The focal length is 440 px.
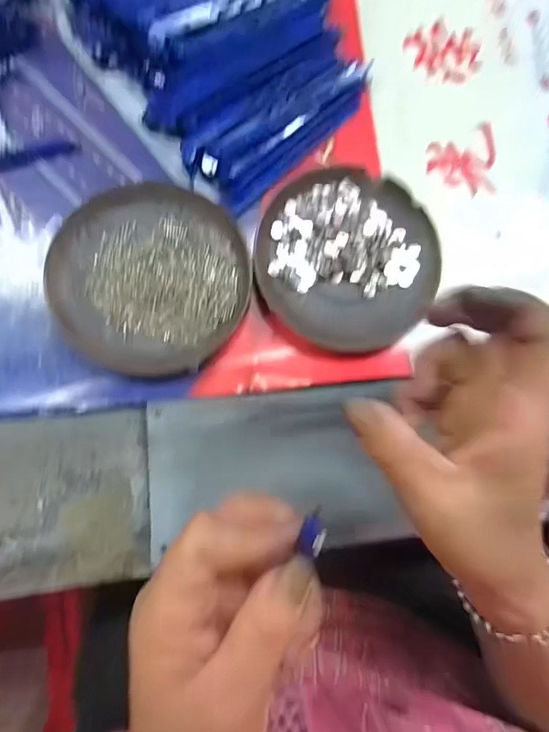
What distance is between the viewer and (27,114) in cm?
28.6

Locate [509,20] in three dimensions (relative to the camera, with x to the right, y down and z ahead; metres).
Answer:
(0.170, -0.250, 0.321)

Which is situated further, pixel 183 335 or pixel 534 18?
pixel 534 18

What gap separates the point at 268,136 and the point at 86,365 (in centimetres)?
18.6

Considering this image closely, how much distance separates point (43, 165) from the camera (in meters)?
0.284

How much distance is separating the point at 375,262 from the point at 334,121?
0.336 feet

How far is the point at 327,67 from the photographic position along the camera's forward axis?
290 mm

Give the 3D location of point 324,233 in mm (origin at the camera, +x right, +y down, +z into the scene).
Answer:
(31, -82, 276)

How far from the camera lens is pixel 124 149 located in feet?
0.943

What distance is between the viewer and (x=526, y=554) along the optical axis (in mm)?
183

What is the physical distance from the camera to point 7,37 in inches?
10.96

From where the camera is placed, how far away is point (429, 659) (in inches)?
12.59

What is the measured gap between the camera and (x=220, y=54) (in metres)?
0.275

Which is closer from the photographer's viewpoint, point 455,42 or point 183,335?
point 183,335

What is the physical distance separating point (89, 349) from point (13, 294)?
62 mm

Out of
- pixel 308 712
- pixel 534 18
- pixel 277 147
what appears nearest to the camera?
pixel 308 712

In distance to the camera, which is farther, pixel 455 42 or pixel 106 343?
pixel 455 42

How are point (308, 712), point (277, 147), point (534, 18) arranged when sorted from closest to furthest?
point (308, 712) < point (277, 147) < point (534, 18)

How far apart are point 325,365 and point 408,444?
0.103 metres

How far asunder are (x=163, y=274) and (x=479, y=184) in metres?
0.221

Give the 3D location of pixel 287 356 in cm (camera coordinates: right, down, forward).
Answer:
(0.8, -0.6, 27.5)

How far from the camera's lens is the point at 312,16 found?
28.4 centimetres

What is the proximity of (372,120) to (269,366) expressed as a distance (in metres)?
0.185
